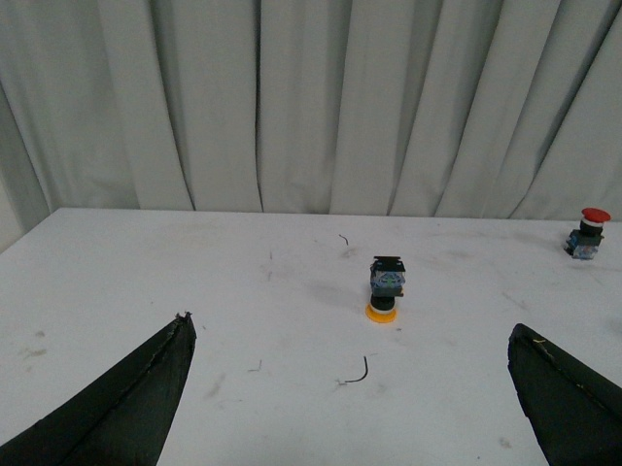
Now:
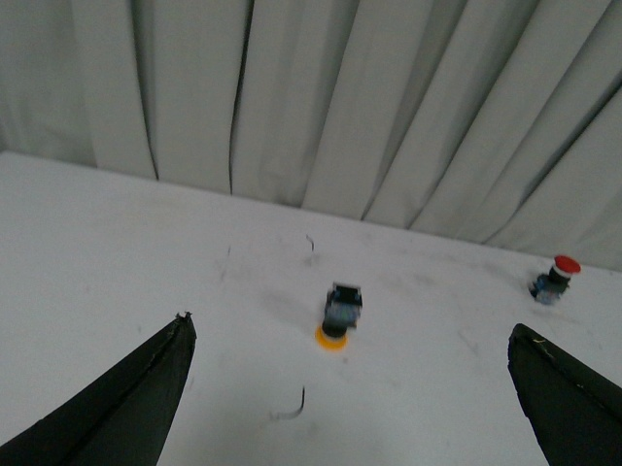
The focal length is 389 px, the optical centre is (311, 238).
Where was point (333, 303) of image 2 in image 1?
[377, 272]
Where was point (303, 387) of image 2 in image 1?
[364, 356]
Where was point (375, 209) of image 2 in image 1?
[399, 201]
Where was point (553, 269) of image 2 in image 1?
[583, 222]
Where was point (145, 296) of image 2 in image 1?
[203, 302]
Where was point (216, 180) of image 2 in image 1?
[247, 200]
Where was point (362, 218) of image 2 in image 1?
[387, 213]
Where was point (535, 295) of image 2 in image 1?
[572, 253]
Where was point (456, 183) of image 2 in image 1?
[470, 161]
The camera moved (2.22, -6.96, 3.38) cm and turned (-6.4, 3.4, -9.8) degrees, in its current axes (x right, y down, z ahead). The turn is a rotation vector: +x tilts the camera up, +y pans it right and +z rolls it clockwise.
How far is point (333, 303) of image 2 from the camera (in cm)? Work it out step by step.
Same point in image 1: (377, 272)
Lens distortion: small
With the camera's turn undone = (377, 272) rotated by (6.4, -3.4, 9.8) degrees = (350, 237)
Shift in y = 237 − 303 = -66 px
Pixels from centre = 237 − 238 = -1 px
Depth = (focal length × move down − pixels from centre × move ahead) ÷ shift = (389 × (-6.96) − (-1) × 3.38) ÷ (-66) = (-2707.44 − (-3.38)) ÷ (-66) = -2704.06 ÷ (-66) = 41.0 cm
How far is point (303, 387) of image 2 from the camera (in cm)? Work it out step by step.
Same point in image 1: (364, 356)
Lens distortion: small
With the camera's turn undone = (364, 356) rotated by (6.4, -3.4, 9.8) degrees = (323, 315)
Shift in y = 315 − 387 = -72 px
Pixels from centre = 315 − 238 = 77 px
Depth = (focal length × move down − pixels from centre × move ahead) ÷ shift = (389 × (-6.96) − 77 × 3.38) ÷ (-72) = (-2707.44 − 260.26) ÷ (-72) = -2967.7 ÷ (-72) = 41.2 cm
